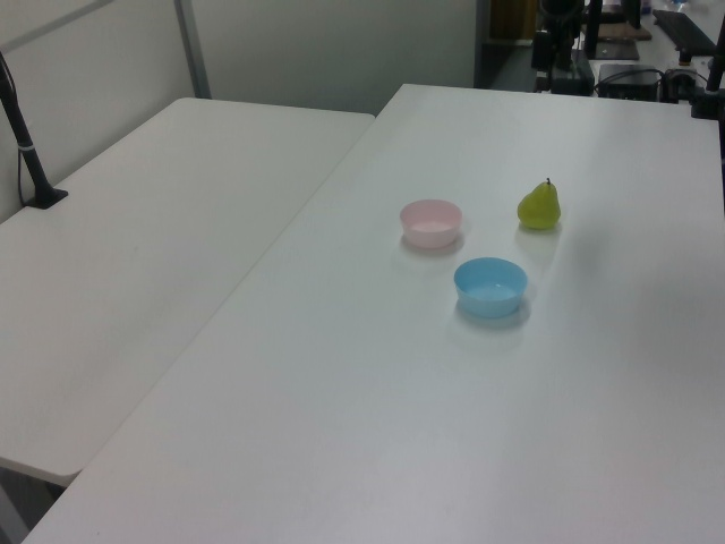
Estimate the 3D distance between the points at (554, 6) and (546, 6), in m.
0.013
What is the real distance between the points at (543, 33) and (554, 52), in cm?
4.7
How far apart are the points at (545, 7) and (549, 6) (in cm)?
0.8
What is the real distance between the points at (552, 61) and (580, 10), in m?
0.084
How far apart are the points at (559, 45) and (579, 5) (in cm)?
6.5
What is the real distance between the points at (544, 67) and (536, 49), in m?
0.031
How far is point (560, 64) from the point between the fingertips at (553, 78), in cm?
4.4
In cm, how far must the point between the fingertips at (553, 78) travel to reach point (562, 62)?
4.4
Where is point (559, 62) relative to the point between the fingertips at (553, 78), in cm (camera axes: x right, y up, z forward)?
1.6, 3.4, 2.4
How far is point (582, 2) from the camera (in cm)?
106.5
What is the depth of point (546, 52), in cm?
107.1
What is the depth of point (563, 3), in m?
1.052
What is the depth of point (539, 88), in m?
1.131
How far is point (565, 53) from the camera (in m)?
1.175
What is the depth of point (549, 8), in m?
1.064
